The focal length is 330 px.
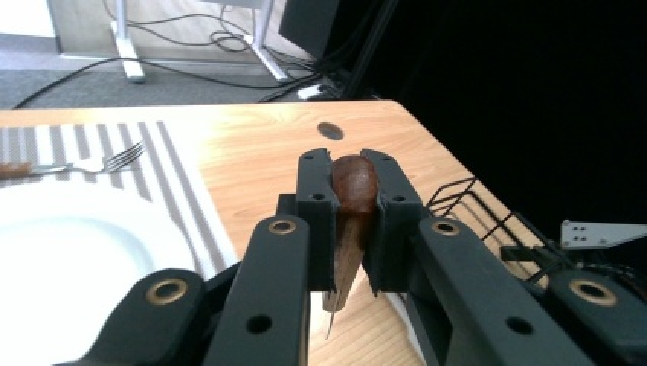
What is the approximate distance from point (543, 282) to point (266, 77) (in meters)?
1.822

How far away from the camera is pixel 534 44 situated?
1.038 meters

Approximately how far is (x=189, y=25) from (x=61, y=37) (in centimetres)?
75.0

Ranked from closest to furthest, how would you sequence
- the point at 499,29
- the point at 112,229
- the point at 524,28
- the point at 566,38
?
the point at 112,229, the point at 566,38, the point at 524,28, the point at 499,29

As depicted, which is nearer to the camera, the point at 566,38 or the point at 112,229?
the point at 112,229

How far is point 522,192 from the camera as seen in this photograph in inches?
40.93

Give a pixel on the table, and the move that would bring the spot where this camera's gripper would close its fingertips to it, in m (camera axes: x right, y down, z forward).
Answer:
(252, 145), offset (-0.114, -0.057, 0.374)

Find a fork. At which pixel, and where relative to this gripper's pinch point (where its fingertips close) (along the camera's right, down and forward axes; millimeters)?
(93, 162), offset (-267, -25, 256)

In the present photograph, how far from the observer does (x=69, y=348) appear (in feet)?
0.796

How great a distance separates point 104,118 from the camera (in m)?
0.422

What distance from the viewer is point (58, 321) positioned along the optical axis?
0.826 feet

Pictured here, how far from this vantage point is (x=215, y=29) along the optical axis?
7.131ft

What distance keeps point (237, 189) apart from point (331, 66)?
1.816 metres

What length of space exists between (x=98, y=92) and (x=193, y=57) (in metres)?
0.604

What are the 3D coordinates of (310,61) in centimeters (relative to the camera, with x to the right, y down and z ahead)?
(-8.8, -81.0, 220.2)

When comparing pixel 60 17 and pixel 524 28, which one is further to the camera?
pixel 60 17

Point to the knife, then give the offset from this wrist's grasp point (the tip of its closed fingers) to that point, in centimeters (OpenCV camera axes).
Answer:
[351,200], offset (-0.2, 0.3, -2.0)

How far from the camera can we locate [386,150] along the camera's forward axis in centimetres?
60.4

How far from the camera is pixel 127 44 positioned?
1.645 m

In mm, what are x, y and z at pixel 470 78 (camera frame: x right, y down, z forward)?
(559, -399, 1253)
